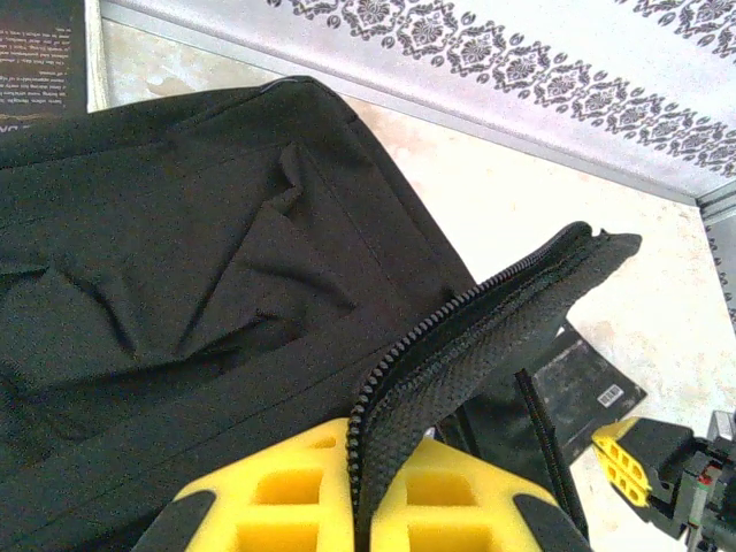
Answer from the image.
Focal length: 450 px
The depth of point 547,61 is 48.6 cm.
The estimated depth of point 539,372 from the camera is 44.4 cm.
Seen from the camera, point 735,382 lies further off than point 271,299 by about 26.1 cm.
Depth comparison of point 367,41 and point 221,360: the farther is point 367,41.
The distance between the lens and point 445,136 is 51.6 cm.
